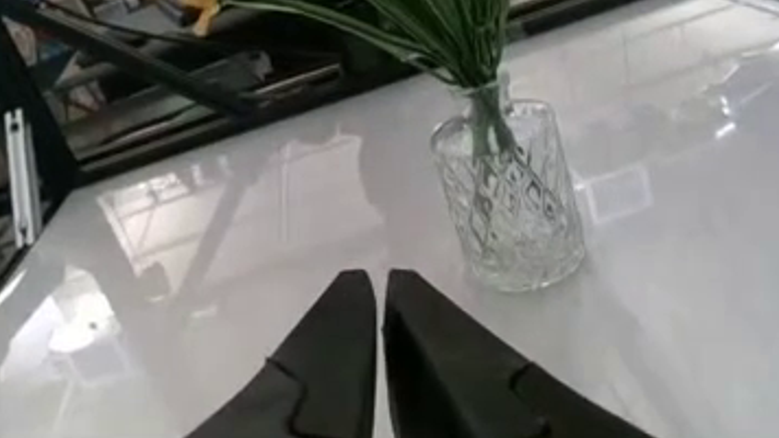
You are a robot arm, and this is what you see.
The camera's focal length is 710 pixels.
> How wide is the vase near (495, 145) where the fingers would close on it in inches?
2.4
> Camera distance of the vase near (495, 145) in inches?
13.5
